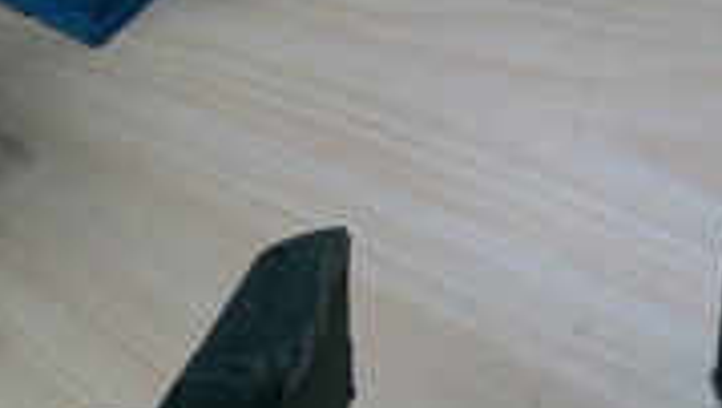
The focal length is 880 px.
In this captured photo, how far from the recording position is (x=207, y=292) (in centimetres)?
20.1

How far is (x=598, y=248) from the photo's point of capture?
16.7cm

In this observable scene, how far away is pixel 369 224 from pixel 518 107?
0.143ft

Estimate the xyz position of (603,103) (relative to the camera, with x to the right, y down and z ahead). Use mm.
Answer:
(54, -22, 190)

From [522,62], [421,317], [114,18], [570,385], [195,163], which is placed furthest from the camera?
[114,18]

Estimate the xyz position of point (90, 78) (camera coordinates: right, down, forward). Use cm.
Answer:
(-8.1, -3.8, 27.7)

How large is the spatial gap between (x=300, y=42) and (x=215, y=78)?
1.02 inches

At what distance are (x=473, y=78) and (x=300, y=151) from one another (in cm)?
4.6

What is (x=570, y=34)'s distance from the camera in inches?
8.18

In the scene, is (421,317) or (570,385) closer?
(570,385)

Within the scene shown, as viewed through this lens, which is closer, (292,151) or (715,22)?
(715,22)

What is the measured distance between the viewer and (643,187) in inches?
6.77

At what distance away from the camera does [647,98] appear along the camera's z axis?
0.186m

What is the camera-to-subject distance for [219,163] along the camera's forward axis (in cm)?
22.8

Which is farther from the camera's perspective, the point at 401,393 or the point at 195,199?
the point at 195,199

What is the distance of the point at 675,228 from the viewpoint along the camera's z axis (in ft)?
0.534

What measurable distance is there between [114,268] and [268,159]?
0.148 feet

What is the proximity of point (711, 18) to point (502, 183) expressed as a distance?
0.205 feet

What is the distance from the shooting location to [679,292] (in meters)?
0.154

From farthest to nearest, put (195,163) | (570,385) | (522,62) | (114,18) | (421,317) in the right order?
(114,18) → (195,163) → (522,62) → (421,317) → (570,385)

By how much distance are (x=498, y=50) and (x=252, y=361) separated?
15.6cm

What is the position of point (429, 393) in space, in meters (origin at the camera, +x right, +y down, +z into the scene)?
(0.013, 0.035, 0.162)

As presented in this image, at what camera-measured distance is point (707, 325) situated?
148 millimetres
